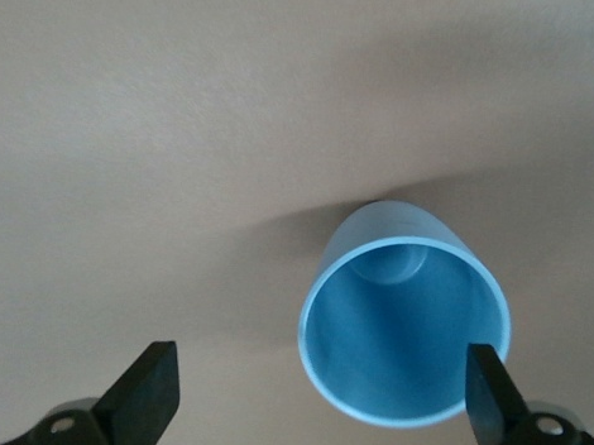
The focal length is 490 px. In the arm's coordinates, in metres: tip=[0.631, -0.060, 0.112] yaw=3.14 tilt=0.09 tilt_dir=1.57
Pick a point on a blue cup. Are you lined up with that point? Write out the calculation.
Blue cup: at (397, 302)
Spot straight below the gripper: (324, 346)
Error right in the picture ≈ 0.034 m
Error up in the picture ≈ -0.017 m (measured in the arm's xy plane; from this camera angle, the point appears above the landing spot)
Picture right, in the arm's axes = (cos(yaw), sin(yaw)) = (cos(3.14), sin(3.14)) = (-1.000, 0.002)
Picture up, in the arm's axes = (-sin(yaw), cos(yaw)) = (-0.002, -1.000)
Move = error right * picture right + error up * picture up = 0.034 * (-1.000, 0.002) + (-0.017) * (-0.002, -1.000) = (-0.034, 0.017) m
Goal = tip + move = (0.631, -0.060) + (-0.034, 0.017) = (0.597, -0.043) m
Length of the move = sqrt((-0.034)^2 + 0.017^2) = 0.038 m
Lined up (within 0.02 m)? 0.038 >= 0.02, so no
